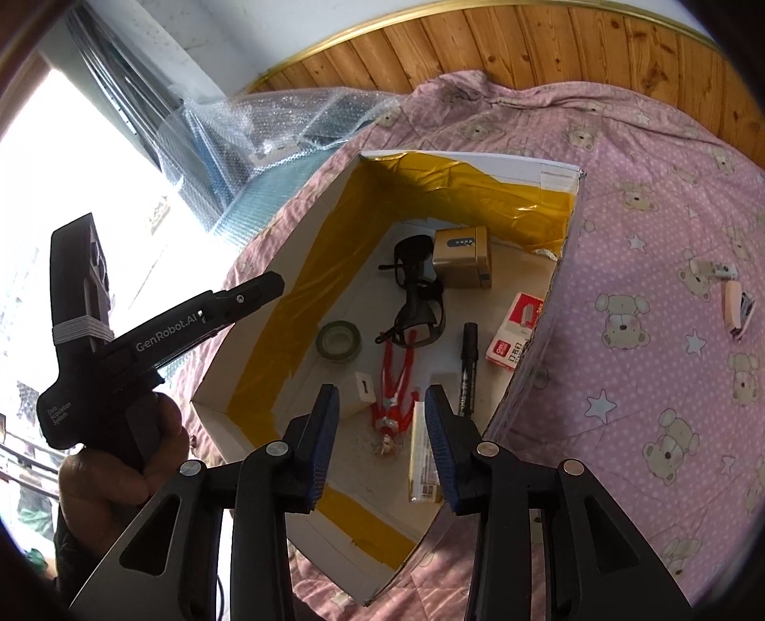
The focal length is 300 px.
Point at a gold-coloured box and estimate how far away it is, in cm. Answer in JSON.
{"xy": [463, 257], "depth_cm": 25.6}
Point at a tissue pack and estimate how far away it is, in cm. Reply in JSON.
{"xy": [423, 459], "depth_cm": 18.6}
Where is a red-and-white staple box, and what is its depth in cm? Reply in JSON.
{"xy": [517, 335], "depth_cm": 23.4}
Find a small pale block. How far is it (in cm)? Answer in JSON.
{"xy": [360, 394], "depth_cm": 26.0}
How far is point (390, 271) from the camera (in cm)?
34.2
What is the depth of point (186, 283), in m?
0.643
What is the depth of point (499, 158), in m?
0.197
